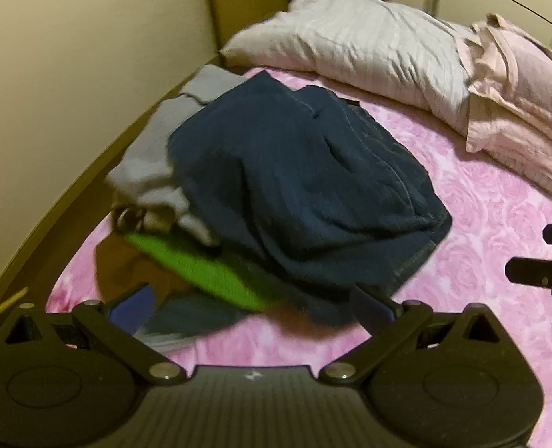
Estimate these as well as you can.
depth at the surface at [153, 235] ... 42 cm.
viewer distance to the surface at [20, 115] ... 87 cm.
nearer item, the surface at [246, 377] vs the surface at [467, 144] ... The surface at [246, 377].
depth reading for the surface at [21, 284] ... 107 cm.
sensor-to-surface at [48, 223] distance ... 119 cm.
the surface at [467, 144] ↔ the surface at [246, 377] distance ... 65 cm.
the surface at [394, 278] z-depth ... 33 cm.
